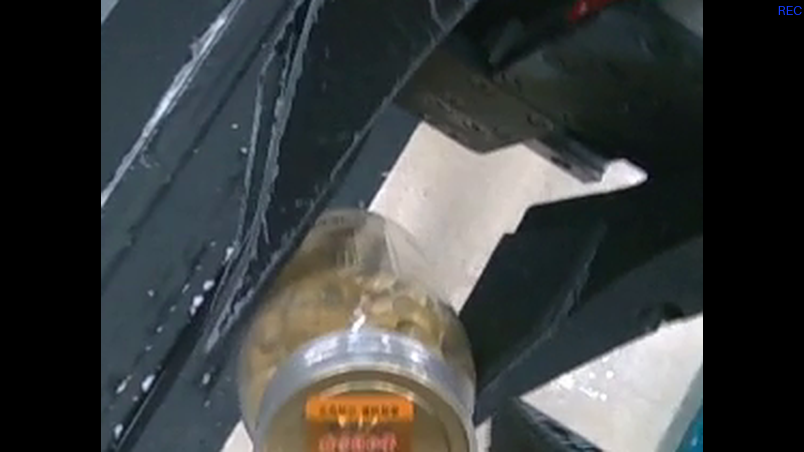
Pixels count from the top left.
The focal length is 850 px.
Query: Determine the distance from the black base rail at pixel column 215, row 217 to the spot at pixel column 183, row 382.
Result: About 74 millimetres.
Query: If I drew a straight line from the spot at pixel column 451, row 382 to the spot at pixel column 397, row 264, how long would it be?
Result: About 45 millimetres.
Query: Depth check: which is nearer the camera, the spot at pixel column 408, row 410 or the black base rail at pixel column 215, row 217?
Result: The spot at pixel column 408, row 410.
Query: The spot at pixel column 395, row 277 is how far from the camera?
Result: About 182 millimetres.
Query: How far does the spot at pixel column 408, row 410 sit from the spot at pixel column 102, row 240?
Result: About 255 millimetres.
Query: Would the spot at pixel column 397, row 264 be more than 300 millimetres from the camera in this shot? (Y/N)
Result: N.
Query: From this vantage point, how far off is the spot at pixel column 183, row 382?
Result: About 352 millimetres.
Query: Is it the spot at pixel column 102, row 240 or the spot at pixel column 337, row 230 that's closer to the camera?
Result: The spot at pixel column 337, row 230.
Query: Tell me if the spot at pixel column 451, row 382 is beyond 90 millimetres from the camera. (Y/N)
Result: Y.
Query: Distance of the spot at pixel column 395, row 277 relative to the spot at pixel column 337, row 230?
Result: About 26 millimetres.
